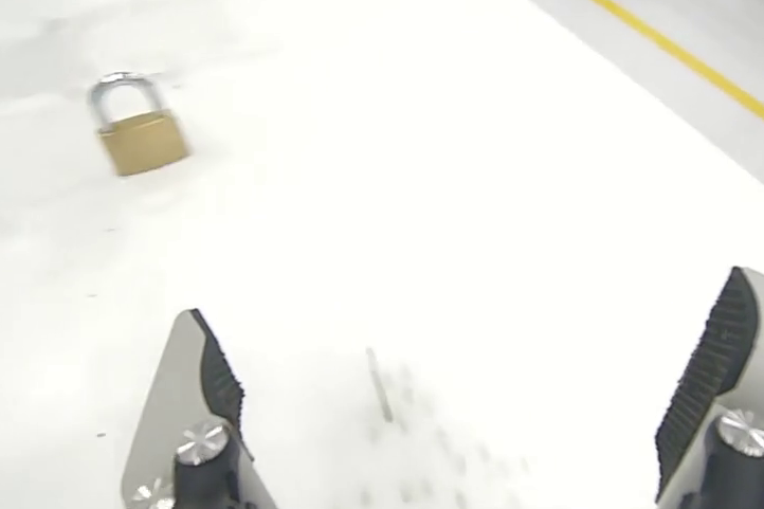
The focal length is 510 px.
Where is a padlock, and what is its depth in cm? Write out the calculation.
Pixel: (142, 142)
Endpoints: (99, 138), (166, 107)
Apparent size = √((166 − 99)² + (138 − 107)²) = 74 px
Real size ≈ 4.2 cm
Distance = focal length × real size ÷ apparent size = 510 × 4.2 ÷ 74 = 28.9 cm
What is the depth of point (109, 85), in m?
0.34
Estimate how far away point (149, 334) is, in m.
0.25
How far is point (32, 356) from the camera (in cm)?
23.6
